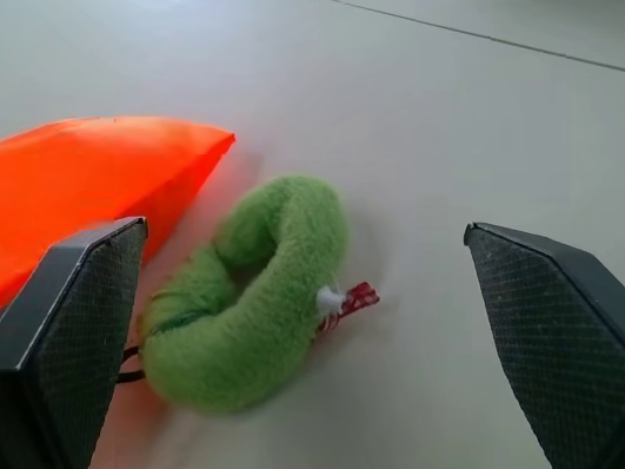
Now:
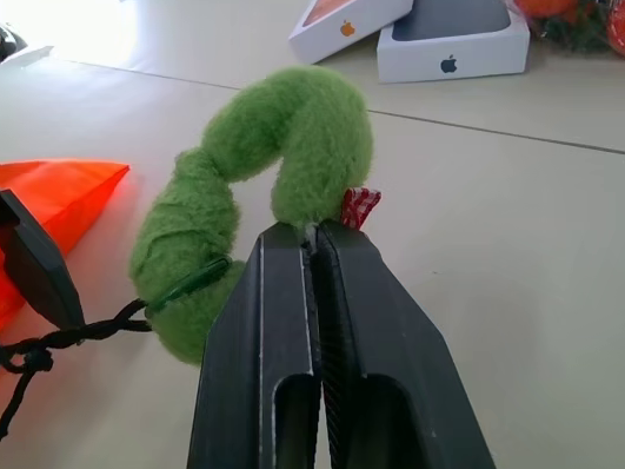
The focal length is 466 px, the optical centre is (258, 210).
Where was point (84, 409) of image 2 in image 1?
out of view
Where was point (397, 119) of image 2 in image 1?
out of view
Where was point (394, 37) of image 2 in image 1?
out of view
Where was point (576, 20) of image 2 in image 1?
out of view
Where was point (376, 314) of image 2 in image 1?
on the gripper
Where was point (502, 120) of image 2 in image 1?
out of view
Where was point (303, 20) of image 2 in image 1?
out of view
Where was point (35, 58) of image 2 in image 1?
out of view
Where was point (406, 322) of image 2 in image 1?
on the gripper
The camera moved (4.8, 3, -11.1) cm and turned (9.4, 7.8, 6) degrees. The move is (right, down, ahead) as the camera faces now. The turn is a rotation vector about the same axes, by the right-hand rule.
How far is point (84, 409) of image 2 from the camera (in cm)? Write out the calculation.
Same point in image 1: out of view, so can't triangulate
Depth by eye ≈ 18.3 cm
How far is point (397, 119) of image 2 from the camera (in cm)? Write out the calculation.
Same point in image 1: out of view, so can't triangulate
Depth by eye ≈ 29.1 cm
